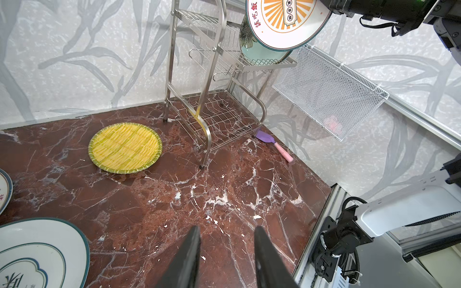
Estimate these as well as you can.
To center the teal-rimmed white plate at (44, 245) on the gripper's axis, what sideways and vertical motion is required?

left by 33.7 centimeters, down by 20.0 centimeters

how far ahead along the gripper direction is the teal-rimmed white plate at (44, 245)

12.8 centimeters

